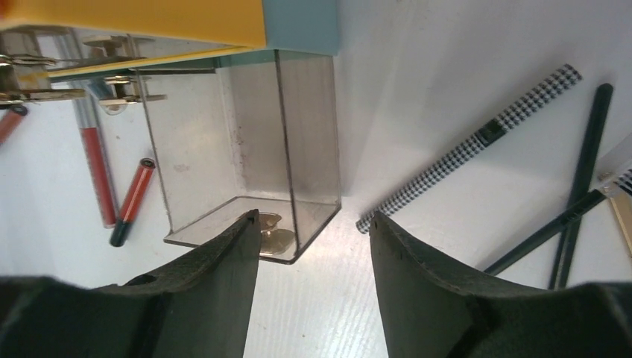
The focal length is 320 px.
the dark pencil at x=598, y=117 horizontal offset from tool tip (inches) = 4.8 to the right
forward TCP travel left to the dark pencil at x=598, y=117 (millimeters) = 26
